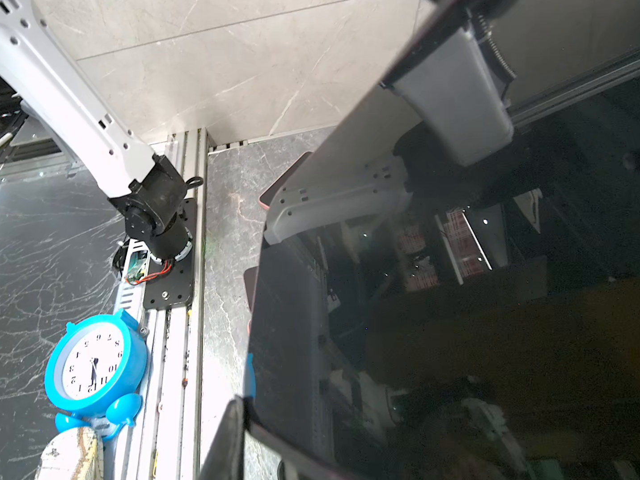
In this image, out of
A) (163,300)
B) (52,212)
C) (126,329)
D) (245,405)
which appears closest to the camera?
(245,405)

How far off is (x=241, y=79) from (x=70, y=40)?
1.016 feet

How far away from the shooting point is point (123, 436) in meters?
0.300

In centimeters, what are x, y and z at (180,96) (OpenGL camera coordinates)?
(-29.3, 28.0, -58.7)

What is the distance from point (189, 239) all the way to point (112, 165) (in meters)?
0.170

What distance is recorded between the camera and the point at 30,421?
0.983 feet

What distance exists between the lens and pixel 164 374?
0.341m

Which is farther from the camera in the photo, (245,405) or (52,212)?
(52,212)

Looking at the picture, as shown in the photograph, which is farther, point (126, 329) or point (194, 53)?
point (194, 53)

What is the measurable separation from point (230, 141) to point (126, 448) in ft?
1.935

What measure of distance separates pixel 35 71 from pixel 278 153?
1.310 ft

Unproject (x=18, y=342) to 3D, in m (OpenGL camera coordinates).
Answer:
(-0.427, -0.137, -0.351)

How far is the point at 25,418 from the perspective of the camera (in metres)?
0.301

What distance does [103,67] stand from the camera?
50.8cm

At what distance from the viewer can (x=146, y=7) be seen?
47.0cm

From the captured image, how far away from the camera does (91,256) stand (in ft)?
1.436

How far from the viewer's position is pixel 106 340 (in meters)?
0.332
